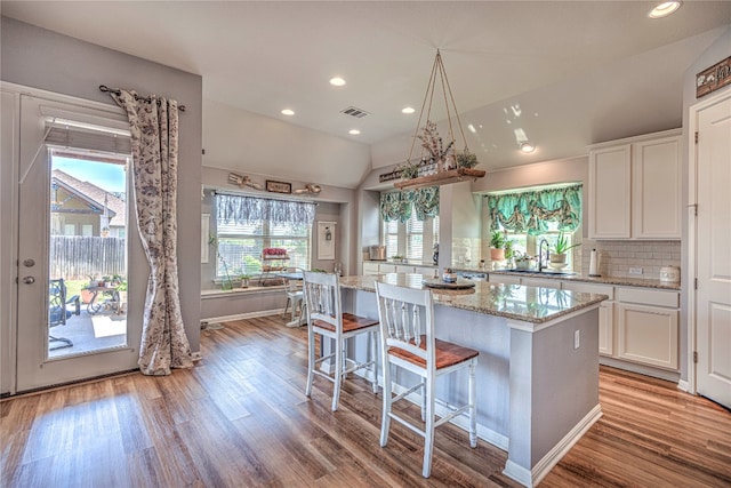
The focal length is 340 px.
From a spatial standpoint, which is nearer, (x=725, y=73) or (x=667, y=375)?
(x=725, y=73)

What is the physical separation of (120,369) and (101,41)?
297 cm

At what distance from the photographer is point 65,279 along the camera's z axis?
300 cm

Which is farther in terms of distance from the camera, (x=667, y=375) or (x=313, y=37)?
(x=667, y=375)

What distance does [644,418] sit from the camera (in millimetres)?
2588

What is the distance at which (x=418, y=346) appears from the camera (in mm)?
2016

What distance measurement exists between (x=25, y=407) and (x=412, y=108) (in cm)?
466

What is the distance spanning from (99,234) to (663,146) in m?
5.69

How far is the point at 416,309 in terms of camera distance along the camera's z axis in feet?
6.67

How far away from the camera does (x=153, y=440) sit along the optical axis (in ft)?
7.29

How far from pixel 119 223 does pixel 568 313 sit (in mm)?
3814

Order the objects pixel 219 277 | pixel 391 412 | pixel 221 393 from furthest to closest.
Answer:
pixel 219 277, pixel 221 393, pixel 391 412

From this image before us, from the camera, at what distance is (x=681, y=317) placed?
3.18m

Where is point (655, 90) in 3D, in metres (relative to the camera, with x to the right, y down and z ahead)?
(2.82, -1.49, 3.33)

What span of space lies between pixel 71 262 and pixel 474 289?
351 cm

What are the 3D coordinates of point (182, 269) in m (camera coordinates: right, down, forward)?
(-1.90, 0.26, 3.55)

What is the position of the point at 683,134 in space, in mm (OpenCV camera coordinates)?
(2907, -1002, 3131)

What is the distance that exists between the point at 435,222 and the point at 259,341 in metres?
3.67

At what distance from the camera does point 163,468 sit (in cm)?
196

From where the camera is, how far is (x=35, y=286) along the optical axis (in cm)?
284

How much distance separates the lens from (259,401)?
2777 millimetres

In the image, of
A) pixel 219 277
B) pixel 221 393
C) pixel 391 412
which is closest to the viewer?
pixel 391 412

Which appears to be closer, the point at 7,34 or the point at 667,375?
the point at 7,34
